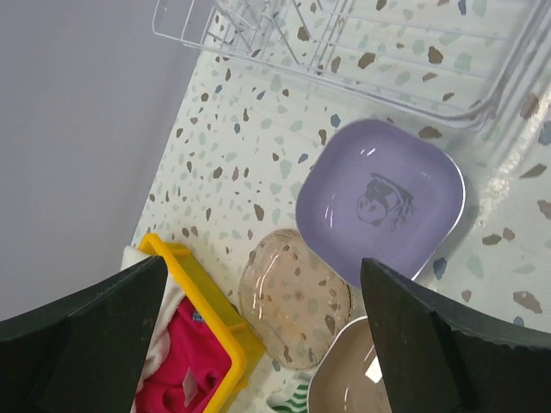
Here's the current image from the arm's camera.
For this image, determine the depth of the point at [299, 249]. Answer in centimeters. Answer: about 39.3 cm
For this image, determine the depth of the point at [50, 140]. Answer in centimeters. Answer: about 48.3 cm
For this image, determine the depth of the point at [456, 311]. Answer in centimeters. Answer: about 8.8 cm
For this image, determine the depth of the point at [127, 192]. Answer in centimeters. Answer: about 60.8 cm
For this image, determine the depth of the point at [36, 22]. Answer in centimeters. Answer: about 41.3 cm
